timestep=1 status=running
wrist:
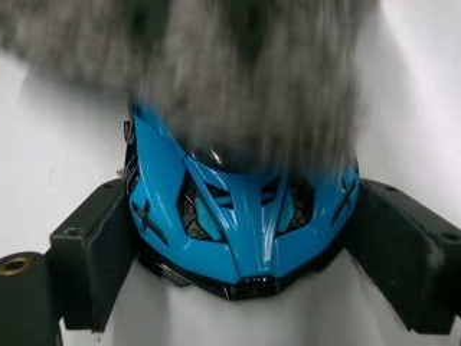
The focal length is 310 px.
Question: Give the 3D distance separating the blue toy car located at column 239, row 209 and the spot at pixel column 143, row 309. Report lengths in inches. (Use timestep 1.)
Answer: Approximately 2.0 inches.

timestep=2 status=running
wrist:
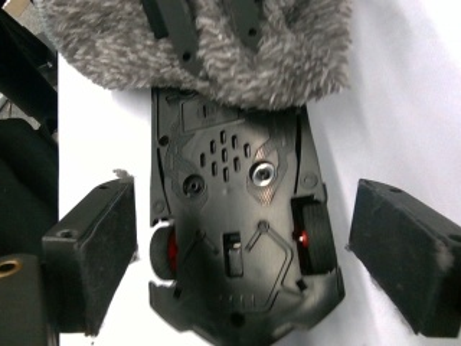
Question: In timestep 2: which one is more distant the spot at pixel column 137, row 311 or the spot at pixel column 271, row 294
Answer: The more distant is the spot at pixel column 137, row 311.

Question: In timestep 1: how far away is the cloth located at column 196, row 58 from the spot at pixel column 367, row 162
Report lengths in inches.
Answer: About 3.2 inches apart.

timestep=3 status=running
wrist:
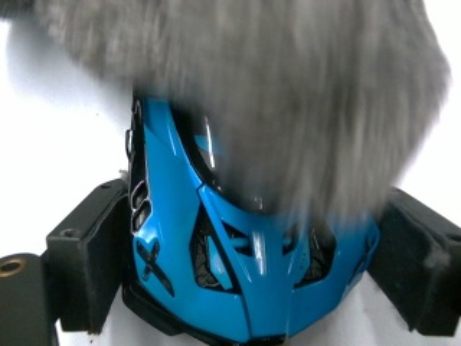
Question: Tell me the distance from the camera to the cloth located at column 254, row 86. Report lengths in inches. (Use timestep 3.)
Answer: Its depth is about 2.3 inches.

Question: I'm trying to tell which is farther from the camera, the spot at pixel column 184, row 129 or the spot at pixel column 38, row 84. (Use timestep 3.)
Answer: That's the spot at pixel column 38, row 84.

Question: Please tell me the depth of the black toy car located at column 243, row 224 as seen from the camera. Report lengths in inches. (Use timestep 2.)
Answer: Depth: 4.3 inches.

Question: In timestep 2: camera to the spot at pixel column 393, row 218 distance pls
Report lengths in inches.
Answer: Approximately 3.0 inches.

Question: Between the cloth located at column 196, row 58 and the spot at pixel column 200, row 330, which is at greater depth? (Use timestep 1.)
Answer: I think the spot at pixel column 200, row 330.

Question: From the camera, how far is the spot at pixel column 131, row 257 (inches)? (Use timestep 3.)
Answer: Close to 2.7 inches.

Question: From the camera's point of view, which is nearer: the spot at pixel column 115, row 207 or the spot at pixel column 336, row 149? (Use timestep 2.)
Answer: Going with the spot at pixel column 115, row 207.

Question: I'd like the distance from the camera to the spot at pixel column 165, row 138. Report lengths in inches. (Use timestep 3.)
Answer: About 2.6 inches.

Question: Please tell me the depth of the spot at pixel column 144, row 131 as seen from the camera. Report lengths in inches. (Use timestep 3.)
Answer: Estimated at 2.6 inches.

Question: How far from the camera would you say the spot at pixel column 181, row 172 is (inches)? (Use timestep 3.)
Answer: The spot at pixel column 181, row 172 sits about 2.6 inches away.

